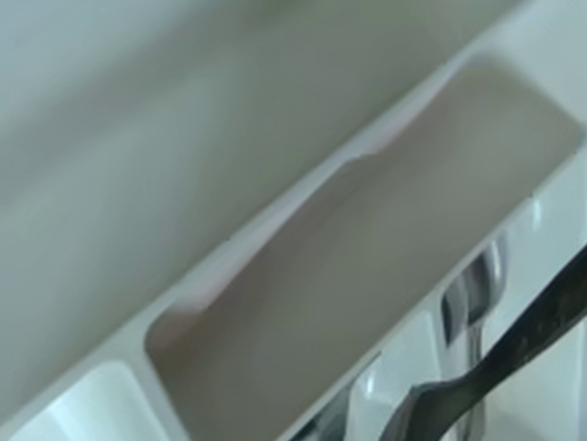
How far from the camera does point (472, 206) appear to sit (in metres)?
0.310

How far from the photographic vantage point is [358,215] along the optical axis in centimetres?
30.5

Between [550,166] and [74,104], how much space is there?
179 mm

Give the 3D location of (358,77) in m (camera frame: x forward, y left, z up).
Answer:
(0.240, -0.018, 0.039)

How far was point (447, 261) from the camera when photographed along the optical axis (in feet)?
0.980

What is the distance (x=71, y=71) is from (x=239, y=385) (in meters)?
0.107

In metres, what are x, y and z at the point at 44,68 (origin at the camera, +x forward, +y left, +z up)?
(0.211, 0.057, 0.035)

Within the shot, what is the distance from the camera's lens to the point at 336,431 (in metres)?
0.368

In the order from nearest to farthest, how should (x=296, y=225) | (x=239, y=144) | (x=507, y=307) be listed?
(x=239, y=144) < (x=296, y=225) < (x=507, y=307)

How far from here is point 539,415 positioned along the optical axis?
487 millimetres

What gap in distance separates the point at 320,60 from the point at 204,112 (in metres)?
0.036

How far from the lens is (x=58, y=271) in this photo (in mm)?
207

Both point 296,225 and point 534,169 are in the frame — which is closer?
point 296,225

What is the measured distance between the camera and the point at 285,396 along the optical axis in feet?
0.884

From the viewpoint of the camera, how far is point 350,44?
24.7cm

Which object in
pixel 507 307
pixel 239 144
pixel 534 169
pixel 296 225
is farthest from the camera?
pixel 507 307

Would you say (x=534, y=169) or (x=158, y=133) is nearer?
(x=158, y=133)

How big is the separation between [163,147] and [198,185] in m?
0.016

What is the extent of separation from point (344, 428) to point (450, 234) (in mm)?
114

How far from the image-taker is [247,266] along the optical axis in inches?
11.04

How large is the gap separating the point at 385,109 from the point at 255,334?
8.8cm

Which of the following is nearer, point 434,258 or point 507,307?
point 434,258

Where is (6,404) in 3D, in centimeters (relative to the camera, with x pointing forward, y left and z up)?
(18.7, 5.9, -3.8)
